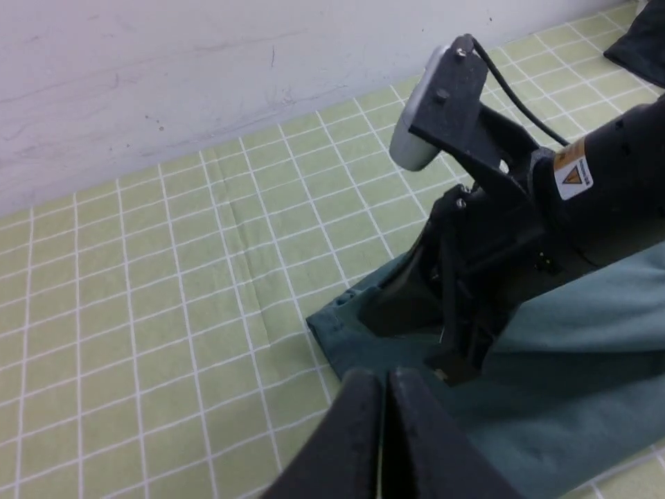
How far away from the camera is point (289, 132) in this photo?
2.377 feet

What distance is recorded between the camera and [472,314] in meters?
0.28

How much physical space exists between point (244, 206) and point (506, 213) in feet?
1.34

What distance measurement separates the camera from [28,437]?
50.3 cm

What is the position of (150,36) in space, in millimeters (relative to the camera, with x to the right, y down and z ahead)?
(-182, -214, 647)

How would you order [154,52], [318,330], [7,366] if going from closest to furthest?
[318,330] < [7,366] < [154,52]

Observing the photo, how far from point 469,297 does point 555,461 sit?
157 mm

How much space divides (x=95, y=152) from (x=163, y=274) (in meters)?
0.20

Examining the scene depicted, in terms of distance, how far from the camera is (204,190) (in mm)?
678

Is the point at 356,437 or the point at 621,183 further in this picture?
the point at 621,183

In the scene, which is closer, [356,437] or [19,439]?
[356,437]

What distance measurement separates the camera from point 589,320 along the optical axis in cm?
42.4

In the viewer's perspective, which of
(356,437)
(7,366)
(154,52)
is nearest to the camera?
(356,437)

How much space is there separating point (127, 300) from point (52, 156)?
22.2 centimetres

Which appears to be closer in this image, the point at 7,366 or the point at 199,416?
the point at 199,416

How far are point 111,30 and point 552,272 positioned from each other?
528 millimetres

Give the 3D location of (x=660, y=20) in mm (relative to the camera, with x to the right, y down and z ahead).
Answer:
(369, -258, 691)

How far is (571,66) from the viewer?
0.72 metres

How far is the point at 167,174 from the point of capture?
71.0cm

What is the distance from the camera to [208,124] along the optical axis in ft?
2.41

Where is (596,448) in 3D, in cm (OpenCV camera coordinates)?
(16.2, 12.3, 37.7)

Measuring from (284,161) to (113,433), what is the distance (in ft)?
1.08

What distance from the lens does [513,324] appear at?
0.43 metres
